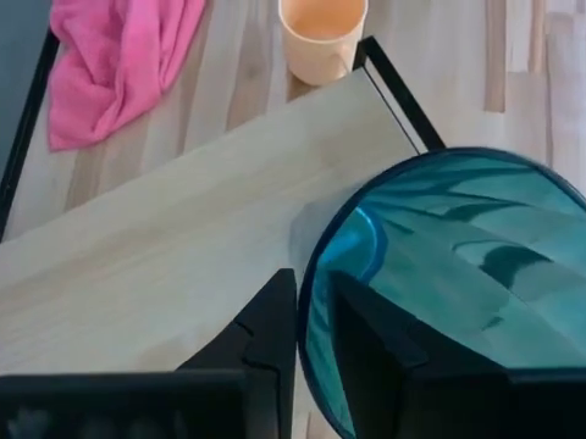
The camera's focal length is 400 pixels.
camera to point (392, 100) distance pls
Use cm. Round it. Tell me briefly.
Looking through the camera, point (392, 100) is about 27 centimetres away.
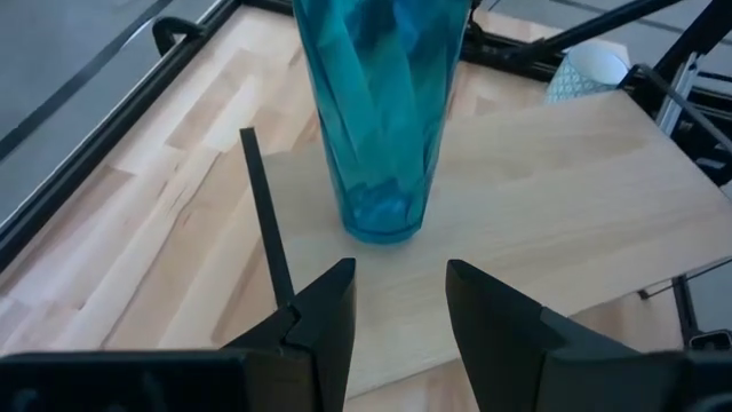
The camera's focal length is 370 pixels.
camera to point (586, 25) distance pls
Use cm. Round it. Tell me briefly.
Looking through the camera, point (586, 25) is about 56 centimetres away.
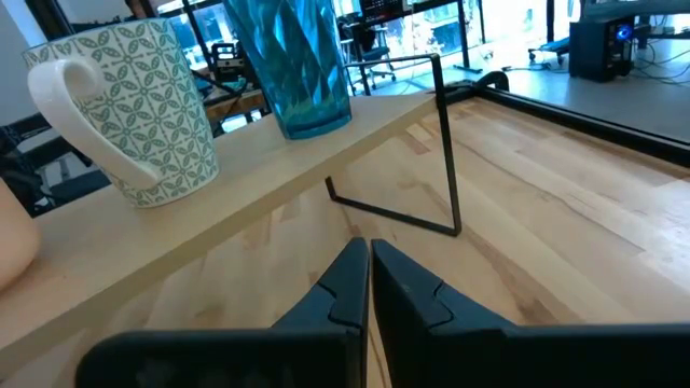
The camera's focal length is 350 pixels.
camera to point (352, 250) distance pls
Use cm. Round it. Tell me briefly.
Looking through the camera, point (352, 250) is about 9 centimetres away.
